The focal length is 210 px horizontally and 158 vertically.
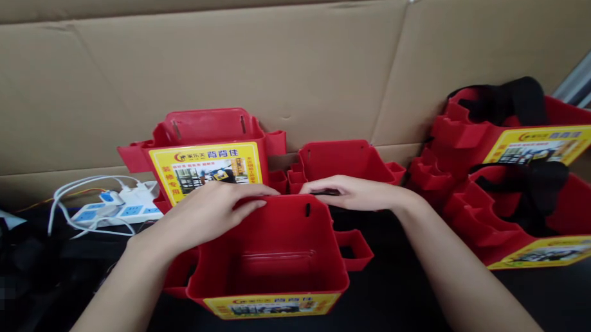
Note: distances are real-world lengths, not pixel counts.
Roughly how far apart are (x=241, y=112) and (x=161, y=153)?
6.14 inches

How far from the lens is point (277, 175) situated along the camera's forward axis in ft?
1.217

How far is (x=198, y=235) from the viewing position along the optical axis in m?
0.166

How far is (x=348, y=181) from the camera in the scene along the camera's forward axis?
250mm

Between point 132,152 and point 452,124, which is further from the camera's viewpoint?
point 452,124

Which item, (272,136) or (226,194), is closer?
(226,194)

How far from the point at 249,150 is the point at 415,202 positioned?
8.01 inches

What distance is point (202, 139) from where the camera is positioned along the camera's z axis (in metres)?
0.338

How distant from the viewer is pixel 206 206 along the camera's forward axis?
0.560 feet

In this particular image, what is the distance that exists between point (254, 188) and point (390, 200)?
151 mm

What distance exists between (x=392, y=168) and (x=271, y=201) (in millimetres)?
281

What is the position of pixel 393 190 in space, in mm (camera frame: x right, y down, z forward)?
(108, 36, 239)

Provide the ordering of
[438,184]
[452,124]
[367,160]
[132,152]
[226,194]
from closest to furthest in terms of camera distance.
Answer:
[226,194], [132,152], [452,124], [438,184], [367,160]

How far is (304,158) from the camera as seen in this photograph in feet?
1.344

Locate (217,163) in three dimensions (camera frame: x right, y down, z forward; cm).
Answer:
(-9.9, -0.5, 25.2)

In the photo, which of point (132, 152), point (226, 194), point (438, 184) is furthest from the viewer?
point (438, 184)

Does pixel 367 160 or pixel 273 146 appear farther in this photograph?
pixel 367 160

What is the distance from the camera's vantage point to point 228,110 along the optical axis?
0.325m

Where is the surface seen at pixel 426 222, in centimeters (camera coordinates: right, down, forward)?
(13.5, 7.8, 22.4)

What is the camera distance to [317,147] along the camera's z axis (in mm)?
401

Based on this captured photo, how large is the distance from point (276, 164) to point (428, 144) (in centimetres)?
30.0

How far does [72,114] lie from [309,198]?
0.436 metres

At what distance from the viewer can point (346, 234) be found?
0.247m
